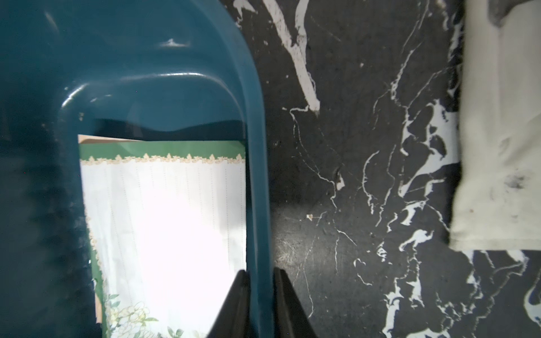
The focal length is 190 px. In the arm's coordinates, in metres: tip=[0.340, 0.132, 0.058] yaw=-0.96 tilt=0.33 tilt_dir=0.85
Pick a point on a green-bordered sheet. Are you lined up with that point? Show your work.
Green-bordered sheet: at (164, 219)
Spot straight below the gripper: (268, 236)
Offset right in the image ~ -0.068 m
Offset up in the image ~ 0.017 m
Image right, in the arm's axes = (cos(yaw), sin(yaw)) = (cos(-0.96), sin(-0.96)) = (0.574, -0.819)
Image up, in the arm's axes = (-sin(yaw), cos(yaw)) = (0.819, 0.574)
Move = offset right * image right + offset up * image up = -0.068 * (0.574, -0.819) + 0.017 * (0.819, 0.574) = (-0.025, 0.065) m
Target = tip + move = (0.340, 0.132) + (-0.025, 0.065) = (0.315, 0.197) m
Distance to move = sqrt((-0.025)**2 + 0.065**2) = 0.070 m
Lined up (within 0.02 m)? 0.070 >= 0.02, so no
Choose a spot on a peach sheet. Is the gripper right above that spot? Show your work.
Peach sheet: at (88, 141)
Spot straight below the gripper: (268, 236)
Offset right in the image ~ -0.112 m
Offset up in the image ~ 0.064 m
Image right, in the arm's axes = (cos(yaw), sin(yaw)) = (cos(-0.96), sin(-0.96)) = (0.574, -0.819)
Image up, in the arm's axes = (-sin(yaw), cos(yaw)) = (0.819, 0.574)
Move = offset right * image right + offset up * image up = -0.112 * (0.574, -0.819) + 0.064 * (0.819, 0.574) = (-0.012, 0.128) m
Target = tip + move = (0.340, 0.132) + (-0.012, 0.128) = (0.328, 0.260) m
Distance to move = sqrt((-0.012)**2 + 0.128**2) = 0.129 m
Lined up (within 0.02 m)? 0.129 >= 0.02, so no
